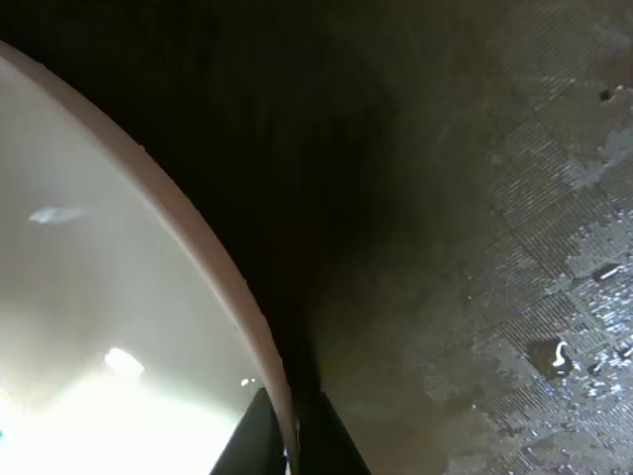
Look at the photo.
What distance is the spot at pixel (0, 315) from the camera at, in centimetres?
11.6 cm
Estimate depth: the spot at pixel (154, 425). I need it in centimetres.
11.7 cm
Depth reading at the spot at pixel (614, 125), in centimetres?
7.1 cm
